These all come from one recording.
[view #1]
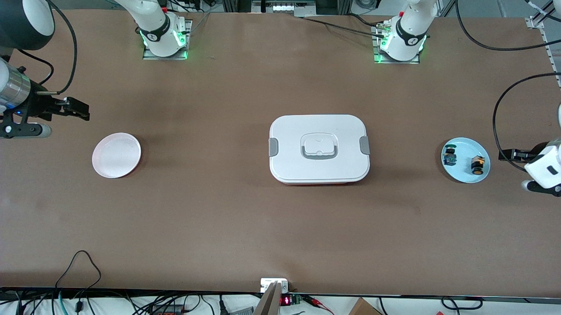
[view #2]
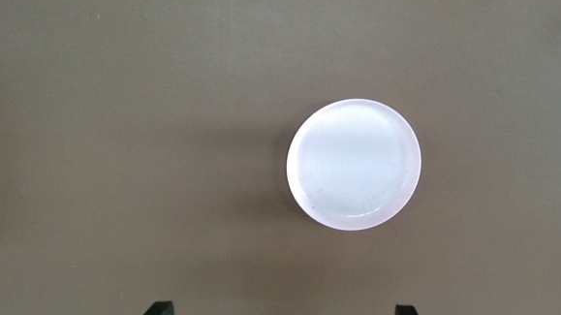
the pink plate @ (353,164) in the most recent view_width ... 186 mm
